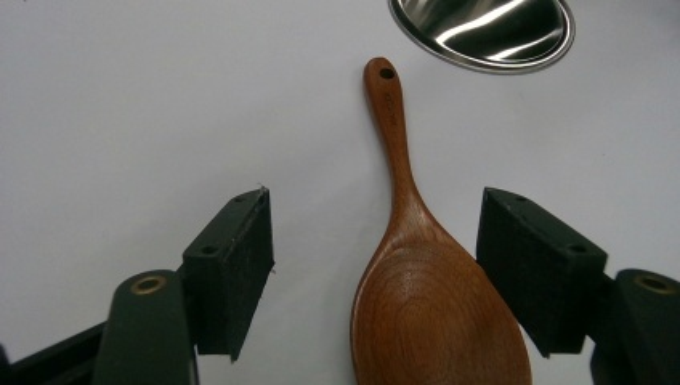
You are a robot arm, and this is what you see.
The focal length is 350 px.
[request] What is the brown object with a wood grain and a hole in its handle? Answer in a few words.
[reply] A wooden spoon
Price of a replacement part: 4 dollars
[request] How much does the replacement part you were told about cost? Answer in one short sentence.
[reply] The replacement part costs 4 dollars.
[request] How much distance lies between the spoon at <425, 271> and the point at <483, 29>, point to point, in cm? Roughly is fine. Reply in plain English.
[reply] Close to 19 cm.
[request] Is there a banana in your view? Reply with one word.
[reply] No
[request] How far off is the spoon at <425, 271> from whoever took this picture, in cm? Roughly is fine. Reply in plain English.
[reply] It's 16 cm away.
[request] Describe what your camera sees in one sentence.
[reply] A brown wooden spoon lies on a white surface between two dark gripper fingers, with part of a shiny metal object at the top.
